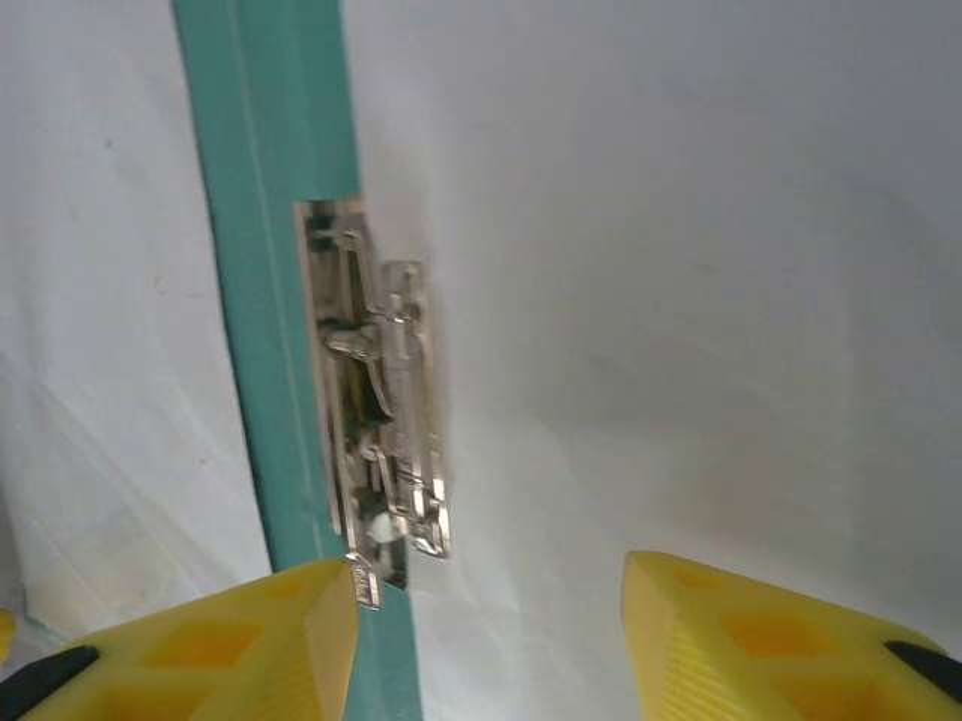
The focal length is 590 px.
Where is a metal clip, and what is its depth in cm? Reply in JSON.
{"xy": [366, 307], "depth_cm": 13.3}
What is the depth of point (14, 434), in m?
0.271
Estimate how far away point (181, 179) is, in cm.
15.8
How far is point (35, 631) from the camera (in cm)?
32.9
